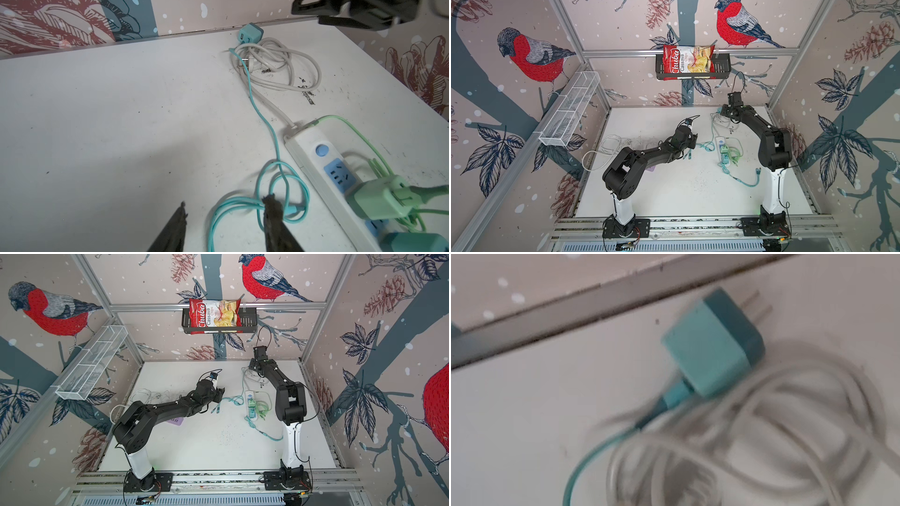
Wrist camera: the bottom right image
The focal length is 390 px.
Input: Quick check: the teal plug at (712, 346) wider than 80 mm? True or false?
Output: False
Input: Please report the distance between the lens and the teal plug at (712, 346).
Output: 0.209 m or so.
